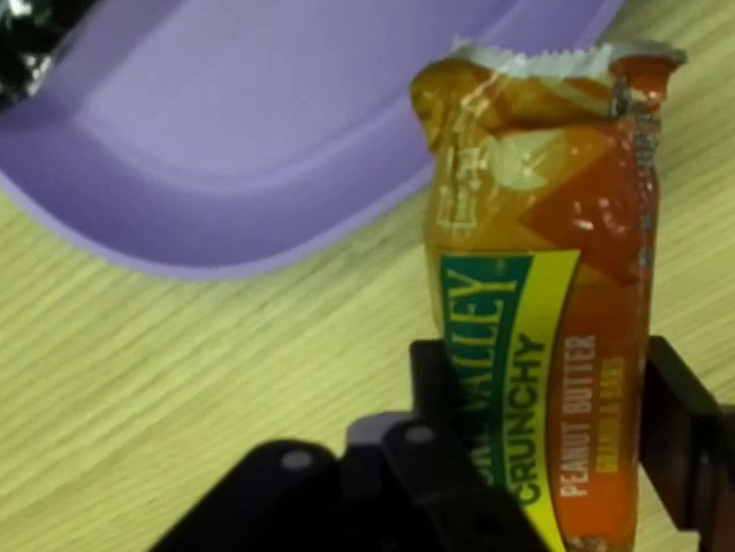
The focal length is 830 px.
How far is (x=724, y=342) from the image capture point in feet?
0.806

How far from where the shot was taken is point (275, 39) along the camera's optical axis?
0.224 m

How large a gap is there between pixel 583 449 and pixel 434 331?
10.1 cm

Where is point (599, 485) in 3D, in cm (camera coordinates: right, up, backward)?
(4.5, -4.1, -15.9)

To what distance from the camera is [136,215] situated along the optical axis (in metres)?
0.235

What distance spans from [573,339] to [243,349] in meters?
0.140

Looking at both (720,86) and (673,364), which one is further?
(720,86)

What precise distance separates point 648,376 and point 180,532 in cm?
9.1

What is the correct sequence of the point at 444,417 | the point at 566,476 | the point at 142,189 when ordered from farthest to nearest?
the point at 142,189, the point at 566,476, the point at 444,417

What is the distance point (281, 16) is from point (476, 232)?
0.107 metres

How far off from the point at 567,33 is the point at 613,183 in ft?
0.226

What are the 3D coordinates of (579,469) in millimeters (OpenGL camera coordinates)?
(41, -38, -159)

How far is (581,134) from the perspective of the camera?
138 millimetres

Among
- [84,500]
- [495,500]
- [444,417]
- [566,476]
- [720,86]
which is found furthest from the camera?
[84,500]

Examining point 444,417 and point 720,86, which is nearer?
point 444,417

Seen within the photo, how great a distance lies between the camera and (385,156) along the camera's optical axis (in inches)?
8.69

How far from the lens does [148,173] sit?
24.2cm

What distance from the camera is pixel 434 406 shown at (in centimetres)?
13.9

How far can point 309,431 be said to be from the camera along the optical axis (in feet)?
0.901

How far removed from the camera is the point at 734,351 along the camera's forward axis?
0.246 meters

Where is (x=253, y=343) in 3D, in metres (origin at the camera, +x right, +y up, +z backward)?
(-0.036, -0.022, -0.264)

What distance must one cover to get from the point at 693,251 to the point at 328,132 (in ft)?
0.357

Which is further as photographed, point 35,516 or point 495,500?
point 35,516
